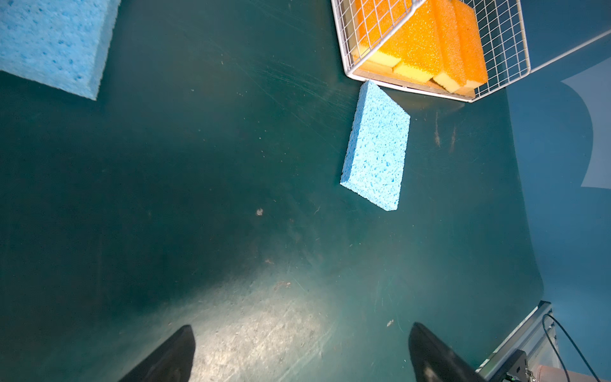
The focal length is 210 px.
Roughly how long would you say the light blue sponge at pixel (372, 174) is in millimeters? Answer: 118
The light blue sponge at pixel (372, 174) — depth in millimeters? Answer: 227
